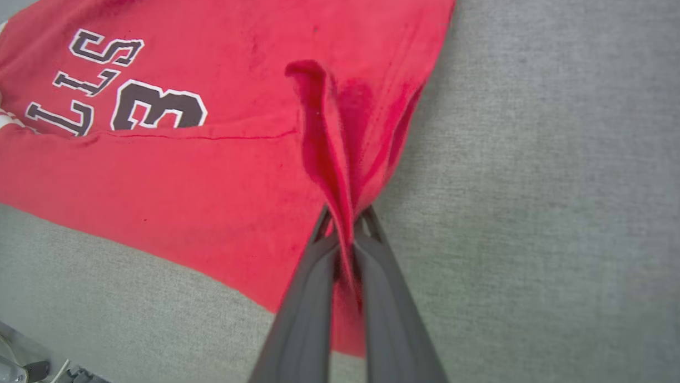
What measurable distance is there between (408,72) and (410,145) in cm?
3.8

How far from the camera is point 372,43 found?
14.7 cm

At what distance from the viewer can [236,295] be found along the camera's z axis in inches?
6.20

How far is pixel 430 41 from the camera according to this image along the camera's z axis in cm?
13.6

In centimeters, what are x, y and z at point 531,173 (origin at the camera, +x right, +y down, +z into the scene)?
(8.8, -0.8, 12.1)

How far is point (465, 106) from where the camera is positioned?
5.19 inches

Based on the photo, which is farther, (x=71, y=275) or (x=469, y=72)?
(x=71, y=275)

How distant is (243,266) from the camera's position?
15.6 centimetres

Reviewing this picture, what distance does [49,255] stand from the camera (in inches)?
8.18

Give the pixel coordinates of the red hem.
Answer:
(346, 194)

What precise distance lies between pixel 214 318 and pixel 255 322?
2.8 cm

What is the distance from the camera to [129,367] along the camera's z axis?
0.590 ft

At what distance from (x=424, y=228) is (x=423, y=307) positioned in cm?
3.7

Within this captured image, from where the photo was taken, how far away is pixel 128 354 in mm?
180

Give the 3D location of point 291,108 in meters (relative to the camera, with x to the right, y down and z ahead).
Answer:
(-0.028, -0.048, 0.154)

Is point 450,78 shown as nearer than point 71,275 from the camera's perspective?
Yes

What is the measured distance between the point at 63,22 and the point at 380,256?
327 millimetres

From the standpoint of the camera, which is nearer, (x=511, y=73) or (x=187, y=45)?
(x=511, y=73)

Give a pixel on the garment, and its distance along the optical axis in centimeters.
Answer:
[212, 171], 16.5 centimeters
